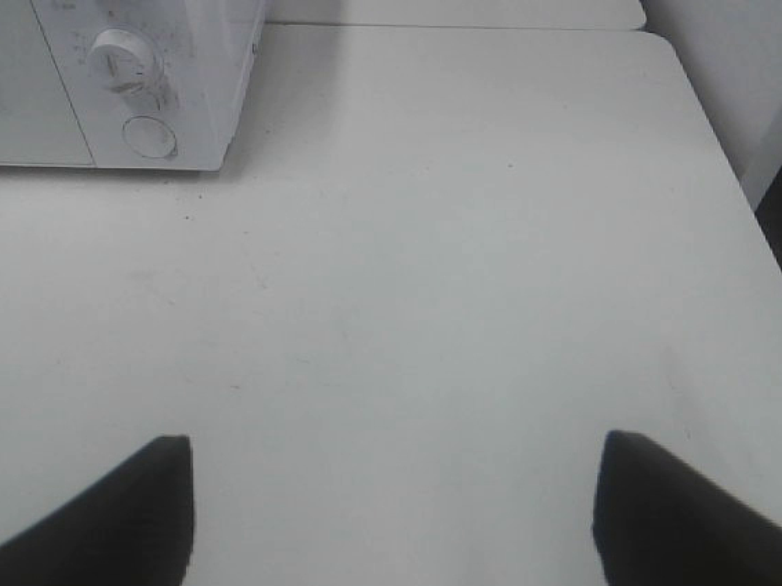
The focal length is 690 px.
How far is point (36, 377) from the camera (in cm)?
41.2
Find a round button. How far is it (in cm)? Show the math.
Position in the image: (149, 137)
Endpoints: (123, 137), (174, 137)
Span in pixels = 174 − 123 = 51 px
Real span ≈ 3.6 cm
Depth = focal length × real span ÷ span in pixels = 690 × 3.6 ÷ 51 = 48.7 cm
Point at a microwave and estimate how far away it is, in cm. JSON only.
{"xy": [79, 83], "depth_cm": 46.0}
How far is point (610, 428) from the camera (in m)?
0.394
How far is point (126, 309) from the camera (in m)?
0.447
